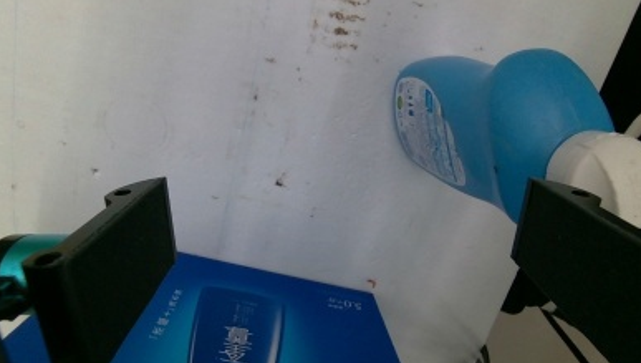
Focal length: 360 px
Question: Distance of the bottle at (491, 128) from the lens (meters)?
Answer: 0.165 m

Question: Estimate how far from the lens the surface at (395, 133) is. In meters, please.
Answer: 0.318 m

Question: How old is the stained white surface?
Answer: The photo doesn't show how old the surface is, so I can't tell.

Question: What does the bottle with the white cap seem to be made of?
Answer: It seems to be made of plastic.

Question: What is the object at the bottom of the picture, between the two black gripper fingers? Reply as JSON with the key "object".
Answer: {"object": "blue box"}

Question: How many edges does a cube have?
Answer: 12 edges

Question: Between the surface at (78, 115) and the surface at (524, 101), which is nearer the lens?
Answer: The surface at (524, 101)

